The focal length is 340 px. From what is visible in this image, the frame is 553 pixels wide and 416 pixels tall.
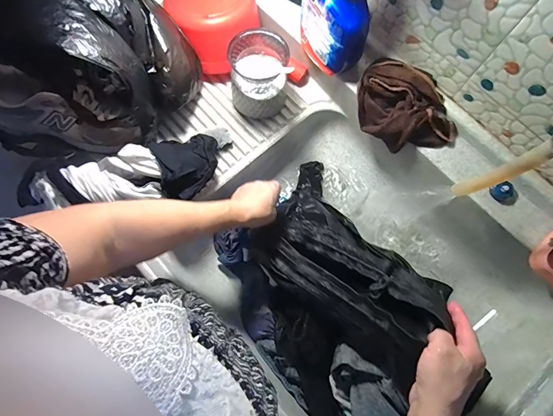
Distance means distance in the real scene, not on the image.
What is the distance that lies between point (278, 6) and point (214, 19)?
17.8cm

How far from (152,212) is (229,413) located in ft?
0.799

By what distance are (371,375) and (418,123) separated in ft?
1.338

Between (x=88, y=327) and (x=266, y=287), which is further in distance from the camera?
(x=266, y=287)

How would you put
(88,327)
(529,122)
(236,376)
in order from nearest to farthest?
(88,327), (236,376), (529,122)

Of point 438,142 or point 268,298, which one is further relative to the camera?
point 268,298

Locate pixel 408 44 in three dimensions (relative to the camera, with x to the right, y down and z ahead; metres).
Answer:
(0.218, -0.271, 0.548)

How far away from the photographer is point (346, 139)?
72.6 cm

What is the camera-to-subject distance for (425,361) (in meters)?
0.369

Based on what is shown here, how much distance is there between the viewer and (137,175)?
54.4 cm

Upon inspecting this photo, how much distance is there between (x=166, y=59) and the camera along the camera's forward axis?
0.530 meters

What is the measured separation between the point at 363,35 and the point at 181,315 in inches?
19.39

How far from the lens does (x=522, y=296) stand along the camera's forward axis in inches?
23.98

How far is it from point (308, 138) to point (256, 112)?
14.5cm

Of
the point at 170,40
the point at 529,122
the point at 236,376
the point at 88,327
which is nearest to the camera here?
the point at 88,327

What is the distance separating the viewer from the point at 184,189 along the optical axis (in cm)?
54.3

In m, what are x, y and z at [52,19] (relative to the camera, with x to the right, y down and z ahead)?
(-0.284, -0.239, 0.427)

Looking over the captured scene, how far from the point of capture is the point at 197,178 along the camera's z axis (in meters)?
0.548

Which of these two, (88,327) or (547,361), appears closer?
(88,327)

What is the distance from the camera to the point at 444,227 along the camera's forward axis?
0.693 m

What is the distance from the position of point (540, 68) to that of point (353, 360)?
472mm

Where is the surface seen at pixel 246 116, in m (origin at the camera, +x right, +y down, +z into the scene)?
(-0.058, -0.178, 0.651)

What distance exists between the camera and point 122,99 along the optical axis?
0.566 meters
